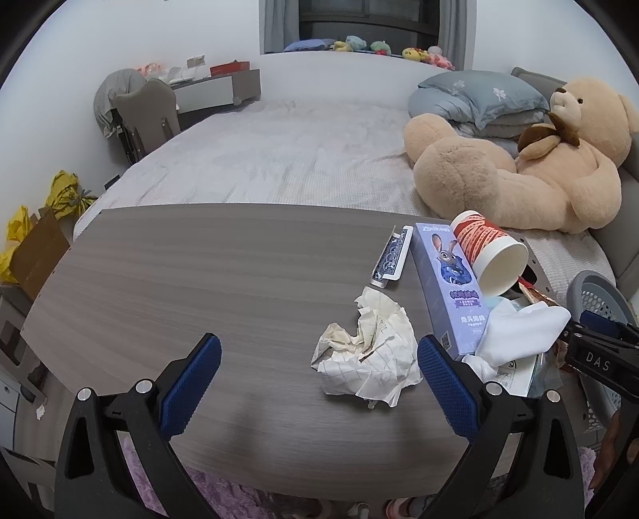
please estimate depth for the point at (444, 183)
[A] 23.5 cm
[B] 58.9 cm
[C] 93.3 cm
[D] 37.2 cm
[D]
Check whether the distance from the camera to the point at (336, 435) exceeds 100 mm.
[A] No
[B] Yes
[B]
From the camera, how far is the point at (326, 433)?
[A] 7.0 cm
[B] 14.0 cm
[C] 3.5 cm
[B]
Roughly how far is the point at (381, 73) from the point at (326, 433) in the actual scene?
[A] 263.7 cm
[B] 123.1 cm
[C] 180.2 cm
[C]
